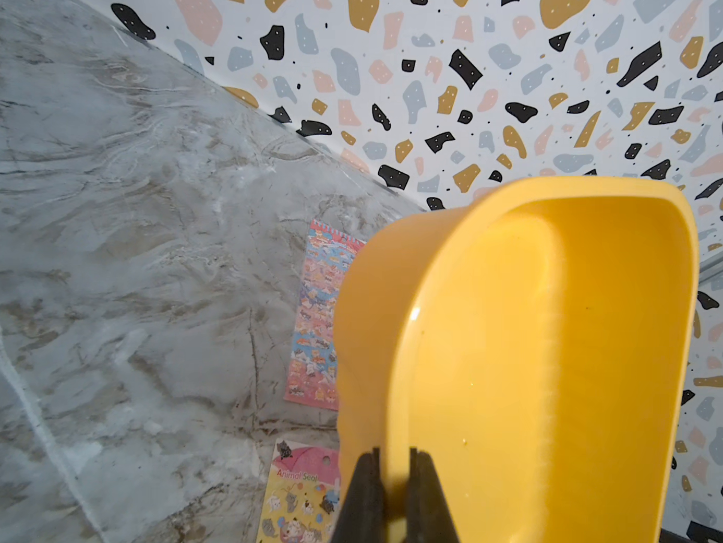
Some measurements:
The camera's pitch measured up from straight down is 46 deg.
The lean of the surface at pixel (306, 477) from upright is 89 deg.
